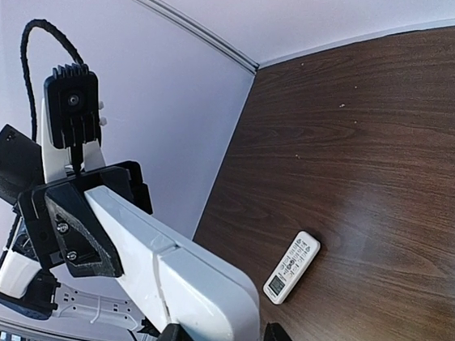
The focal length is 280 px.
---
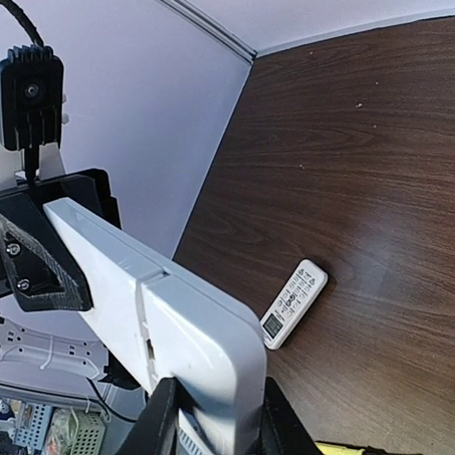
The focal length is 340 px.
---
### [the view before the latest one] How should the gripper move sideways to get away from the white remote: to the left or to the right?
left

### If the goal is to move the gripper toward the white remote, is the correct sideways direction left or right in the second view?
right

